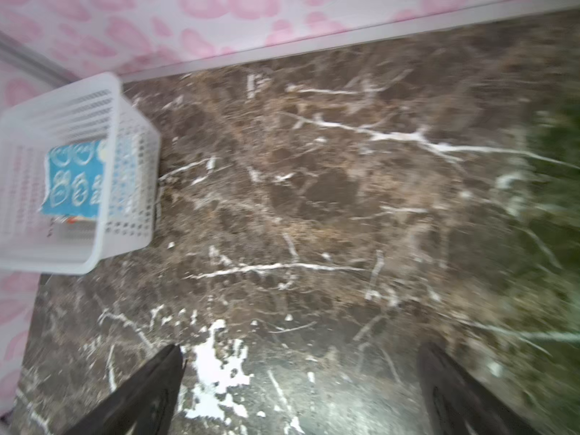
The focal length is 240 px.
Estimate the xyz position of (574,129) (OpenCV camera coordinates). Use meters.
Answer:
(0.273, -0.079, 0.223)

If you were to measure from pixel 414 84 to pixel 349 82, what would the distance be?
79 millimetres

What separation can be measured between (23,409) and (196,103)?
0.679 metres

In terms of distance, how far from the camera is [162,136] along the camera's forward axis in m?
0.451

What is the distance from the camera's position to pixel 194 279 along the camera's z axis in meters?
0.382

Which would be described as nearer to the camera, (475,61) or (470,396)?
(470,396)

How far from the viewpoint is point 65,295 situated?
1.667 feet

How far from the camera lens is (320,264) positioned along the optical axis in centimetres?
30.6

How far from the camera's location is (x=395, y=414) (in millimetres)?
254

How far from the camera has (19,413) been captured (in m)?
0.520

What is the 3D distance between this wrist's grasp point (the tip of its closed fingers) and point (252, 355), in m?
0.269

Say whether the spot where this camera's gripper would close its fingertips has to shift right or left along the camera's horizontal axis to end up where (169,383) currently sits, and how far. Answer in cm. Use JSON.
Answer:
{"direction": "left", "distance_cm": 4.5}

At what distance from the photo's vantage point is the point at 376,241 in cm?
28.2

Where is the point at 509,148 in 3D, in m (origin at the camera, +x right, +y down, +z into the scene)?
(0.225, -0.066, 0.242)

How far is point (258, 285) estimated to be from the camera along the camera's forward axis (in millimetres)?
337

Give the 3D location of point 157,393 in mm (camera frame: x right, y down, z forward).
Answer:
(-43, 53, 80)

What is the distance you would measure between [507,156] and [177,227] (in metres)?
0.448

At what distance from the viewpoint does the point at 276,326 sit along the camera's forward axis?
12.57 inches

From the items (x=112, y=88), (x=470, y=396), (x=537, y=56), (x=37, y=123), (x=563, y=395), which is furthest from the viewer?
(x=37, y=123)

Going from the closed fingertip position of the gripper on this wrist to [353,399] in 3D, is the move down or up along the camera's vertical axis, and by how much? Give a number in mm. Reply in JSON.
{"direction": "down", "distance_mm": 142}

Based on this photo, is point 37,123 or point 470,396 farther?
point 37,123

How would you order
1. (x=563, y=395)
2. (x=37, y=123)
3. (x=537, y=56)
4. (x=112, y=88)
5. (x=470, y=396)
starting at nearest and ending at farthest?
1. (x=470, y=396)
2. (x=563, y=395)
3. (x=537, y=56)
4. (x=112, y=88)
5. (x=37, y=123)

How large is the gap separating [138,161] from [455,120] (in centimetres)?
43.7

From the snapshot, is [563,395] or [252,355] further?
[252,355]

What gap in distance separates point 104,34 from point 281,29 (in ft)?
1.078

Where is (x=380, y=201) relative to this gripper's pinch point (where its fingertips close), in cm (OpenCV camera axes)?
(10.5, -6.9, 19.2)
